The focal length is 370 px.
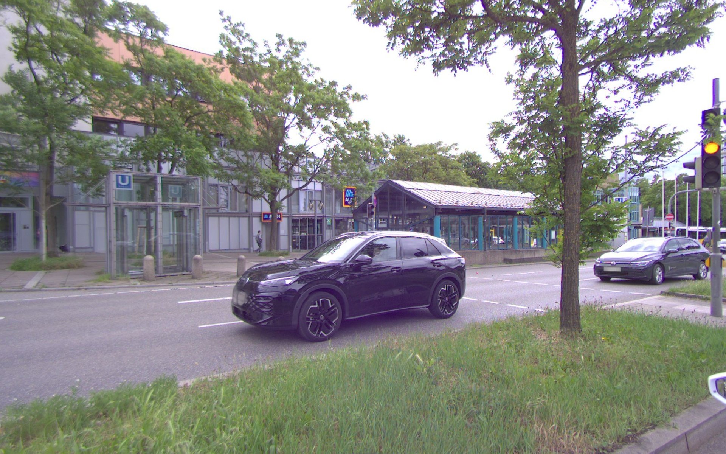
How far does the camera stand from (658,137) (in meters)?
3.98

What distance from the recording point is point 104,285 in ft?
36.7

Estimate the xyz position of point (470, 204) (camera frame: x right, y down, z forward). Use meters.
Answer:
(5.74, -1.32, 20.31)

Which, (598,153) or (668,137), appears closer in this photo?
(668,137)

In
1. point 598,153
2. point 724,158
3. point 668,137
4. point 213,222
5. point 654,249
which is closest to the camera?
point 668,137

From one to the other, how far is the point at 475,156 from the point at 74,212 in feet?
192

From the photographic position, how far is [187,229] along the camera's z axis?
50.0 feet

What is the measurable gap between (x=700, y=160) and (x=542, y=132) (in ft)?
16.3

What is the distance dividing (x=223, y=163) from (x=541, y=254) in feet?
89.9

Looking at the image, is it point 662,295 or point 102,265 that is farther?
point 102,265

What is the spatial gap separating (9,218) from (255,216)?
1433 centimetres

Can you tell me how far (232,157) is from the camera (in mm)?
23170

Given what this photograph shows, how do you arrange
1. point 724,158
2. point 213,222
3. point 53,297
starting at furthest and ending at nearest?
point 213,222 → point 53,297 → point 724,158

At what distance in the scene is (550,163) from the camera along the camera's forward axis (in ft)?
14.2

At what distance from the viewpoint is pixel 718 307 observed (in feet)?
24.0

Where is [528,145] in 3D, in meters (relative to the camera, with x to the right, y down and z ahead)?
(1.90, -0.95, 4.36)

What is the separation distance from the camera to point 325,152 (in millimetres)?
25246

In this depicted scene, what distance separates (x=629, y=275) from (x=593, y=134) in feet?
38.0

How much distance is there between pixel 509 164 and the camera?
15.3 feet

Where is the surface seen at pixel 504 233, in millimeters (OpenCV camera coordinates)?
(8432, 204, 22573)

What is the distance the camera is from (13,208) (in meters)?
21.5

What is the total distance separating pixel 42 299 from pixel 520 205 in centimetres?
1061

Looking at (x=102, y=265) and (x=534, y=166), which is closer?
(x=534, y=166)
